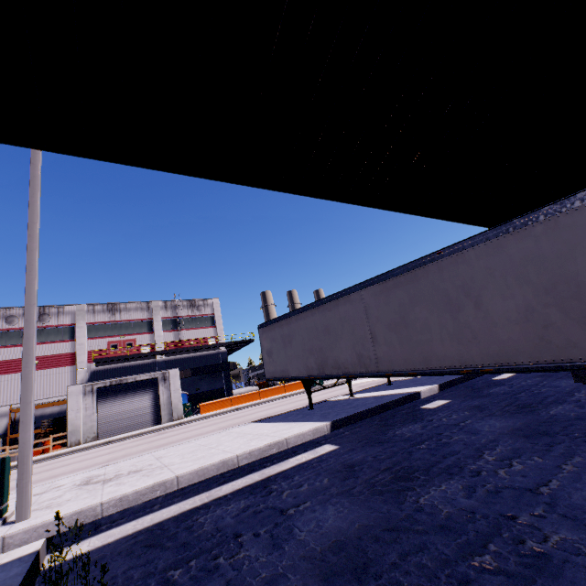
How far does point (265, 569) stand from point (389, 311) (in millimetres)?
6221

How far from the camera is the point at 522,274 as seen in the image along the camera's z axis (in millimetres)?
5512

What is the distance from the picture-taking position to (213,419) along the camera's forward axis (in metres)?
22.3

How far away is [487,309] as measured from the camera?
19.8 feet

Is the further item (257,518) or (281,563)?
(257,518)

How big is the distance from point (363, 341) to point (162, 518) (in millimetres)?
6395

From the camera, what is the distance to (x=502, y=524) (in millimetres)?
3393

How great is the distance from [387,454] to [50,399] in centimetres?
3696

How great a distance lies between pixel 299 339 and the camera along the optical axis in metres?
12.0

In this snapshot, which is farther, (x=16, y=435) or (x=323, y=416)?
(x=16, y=435)

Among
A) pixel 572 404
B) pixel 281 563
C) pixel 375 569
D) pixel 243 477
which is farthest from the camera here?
pixel 572 404

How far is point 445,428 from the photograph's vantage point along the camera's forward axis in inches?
281

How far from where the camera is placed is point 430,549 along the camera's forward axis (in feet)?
10.5

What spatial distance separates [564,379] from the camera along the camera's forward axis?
9922 mm

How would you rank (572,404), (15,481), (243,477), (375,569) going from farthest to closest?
1. (15,481)
2. (572,404)
3. (243,477)
4. (375,569)

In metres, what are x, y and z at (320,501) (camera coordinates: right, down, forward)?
(0.45, 3.36, 4.73)

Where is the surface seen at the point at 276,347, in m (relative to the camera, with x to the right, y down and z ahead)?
(-0.75, 2.53, 13.63)

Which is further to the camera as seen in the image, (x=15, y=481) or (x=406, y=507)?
(x=15, y=481)

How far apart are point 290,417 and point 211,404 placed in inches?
867

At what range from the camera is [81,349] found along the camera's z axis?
32.8 m

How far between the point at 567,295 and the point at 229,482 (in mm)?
7356

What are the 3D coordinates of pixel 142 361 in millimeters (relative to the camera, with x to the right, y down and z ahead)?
(-18281, 8279, 35562)

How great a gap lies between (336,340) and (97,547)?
7501 millimetres
